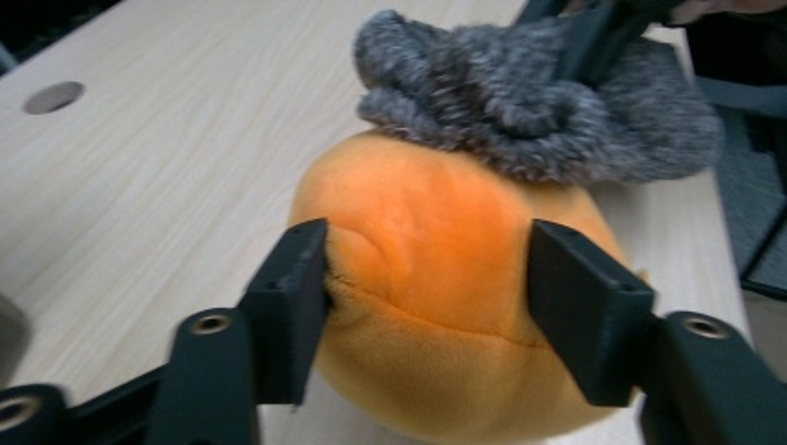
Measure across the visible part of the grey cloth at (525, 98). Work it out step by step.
Physical size: about 12.5 cm
Edges: (368, 92), (709, 107)
Size in the image = sqrt((709 - 368)^2 + (107 - 92)^2) = 341 px
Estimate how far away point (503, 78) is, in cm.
12.3
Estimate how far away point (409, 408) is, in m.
0.093
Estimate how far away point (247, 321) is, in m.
0.066
